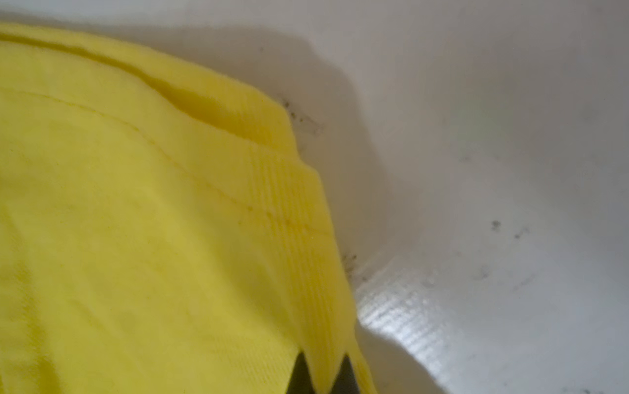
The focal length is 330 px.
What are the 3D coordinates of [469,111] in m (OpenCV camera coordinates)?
(0.038, -0.019, 0.078)

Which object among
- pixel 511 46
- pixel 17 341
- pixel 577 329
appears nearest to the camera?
pixel 511 46

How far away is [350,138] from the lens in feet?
0.280

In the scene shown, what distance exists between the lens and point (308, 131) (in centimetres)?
8.7

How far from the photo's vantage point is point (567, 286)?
0.089 m

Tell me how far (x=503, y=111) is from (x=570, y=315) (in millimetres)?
59

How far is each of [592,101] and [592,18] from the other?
17mm

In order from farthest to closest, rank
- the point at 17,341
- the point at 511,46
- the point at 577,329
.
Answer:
the point at 17,341 → the point at 577,329 → the point at 511,46

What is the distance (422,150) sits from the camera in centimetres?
8.3

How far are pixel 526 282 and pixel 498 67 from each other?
2.17 inches

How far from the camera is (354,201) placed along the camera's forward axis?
0.299ft

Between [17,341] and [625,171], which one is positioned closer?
[625,171]

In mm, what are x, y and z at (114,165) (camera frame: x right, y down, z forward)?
(-57, -9, 96)

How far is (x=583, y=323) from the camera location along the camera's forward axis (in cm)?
9.2

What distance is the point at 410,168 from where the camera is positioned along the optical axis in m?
0.085

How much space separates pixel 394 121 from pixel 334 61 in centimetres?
2.0

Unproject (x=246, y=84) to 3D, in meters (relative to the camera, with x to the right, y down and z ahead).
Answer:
(-0.017, -0.027, 0.085)

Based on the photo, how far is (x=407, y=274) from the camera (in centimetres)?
9.7

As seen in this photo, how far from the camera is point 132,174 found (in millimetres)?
96

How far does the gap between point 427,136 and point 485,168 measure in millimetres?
17

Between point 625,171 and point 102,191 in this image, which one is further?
point 102,191

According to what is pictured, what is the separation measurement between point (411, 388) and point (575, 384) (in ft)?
0.159

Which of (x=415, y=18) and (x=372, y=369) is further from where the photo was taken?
(x=372, y=369)
